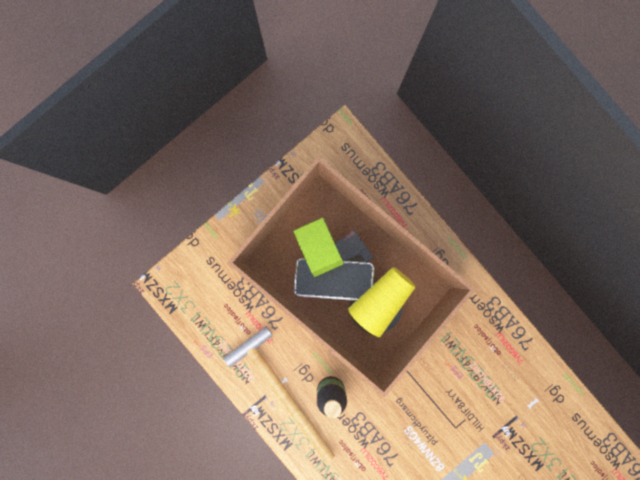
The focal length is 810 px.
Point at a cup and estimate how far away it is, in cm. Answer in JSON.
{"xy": [382, 302], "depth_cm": 147.7}
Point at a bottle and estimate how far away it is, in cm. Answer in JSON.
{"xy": [331, 396], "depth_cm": 151.9}
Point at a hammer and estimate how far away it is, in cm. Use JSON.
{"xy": [278, 387], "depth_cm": 167.3}
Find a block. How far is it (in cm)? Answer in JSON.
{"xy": [318, 247], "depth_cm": 152.4}
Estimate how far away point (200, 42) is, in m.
1.81
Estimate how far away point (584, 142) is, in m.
1.42
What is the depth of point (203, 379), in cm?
231.3
